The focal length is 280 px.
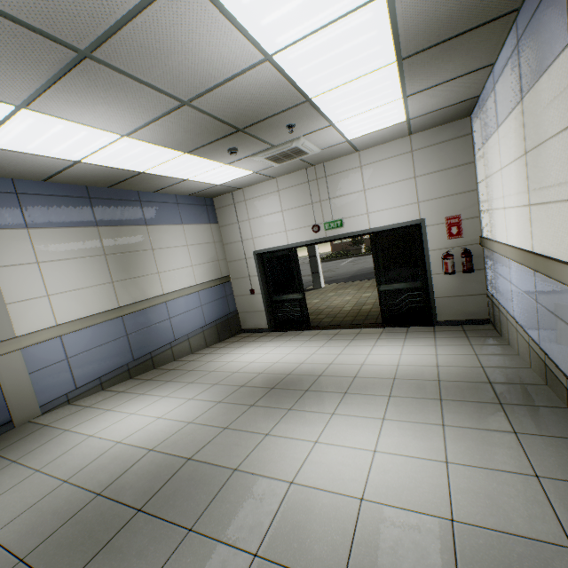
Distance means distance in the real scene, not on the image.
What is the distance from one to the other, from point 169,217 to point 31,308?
10.4ft

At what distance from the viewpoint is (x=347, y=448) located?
7.68 feet

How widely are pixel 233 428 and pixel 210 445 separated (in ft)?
1.04

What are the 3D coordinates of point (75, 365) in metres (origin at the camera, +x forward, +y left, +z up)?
(4.45, 3.26, -1.27)

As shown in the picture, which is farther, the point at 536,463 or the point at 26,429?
the point at 26,429

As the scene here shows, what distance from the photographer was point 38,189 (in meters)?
4.26

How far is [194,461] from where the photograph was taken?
2.44 meters

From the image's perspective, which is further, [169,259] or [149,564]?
[169,259]

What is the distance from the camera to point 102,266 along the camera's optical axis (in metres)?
4.97

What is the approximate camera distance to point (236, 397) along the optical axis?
370cm

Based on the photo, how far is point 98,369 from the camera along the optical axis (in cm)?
474

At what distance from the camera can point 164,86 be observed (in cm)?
260

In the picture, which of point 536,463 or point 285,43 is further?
point 285,43

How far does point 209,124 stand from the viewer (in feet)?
11.5

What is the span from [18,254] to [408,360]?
5.76 meters

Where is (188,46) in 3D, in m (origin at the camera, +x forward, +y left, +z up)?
(2.18, 0.73, 1.82)

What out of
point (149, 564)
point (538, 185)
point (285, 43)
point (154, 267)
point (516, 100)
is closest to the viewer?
point (149, 564)

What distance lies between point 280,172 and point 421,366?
16.0 feet

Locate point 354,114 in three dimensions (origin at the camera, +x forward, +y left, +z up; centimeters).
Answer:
(405, -101, 241)

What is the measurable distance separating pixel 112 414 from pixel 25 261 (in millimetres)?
2505

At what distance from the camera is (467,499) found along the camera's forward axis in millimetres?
1708

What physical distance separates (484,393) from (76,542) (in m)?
3.65

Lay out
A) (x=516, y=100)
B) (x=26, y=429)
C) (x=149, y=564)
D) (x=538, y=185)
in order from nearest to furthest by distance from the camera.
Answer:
1. (x=149, y=564)
2. (x=538, y=185)
3. (x=516, y=100)
4. (x=26, y=429)
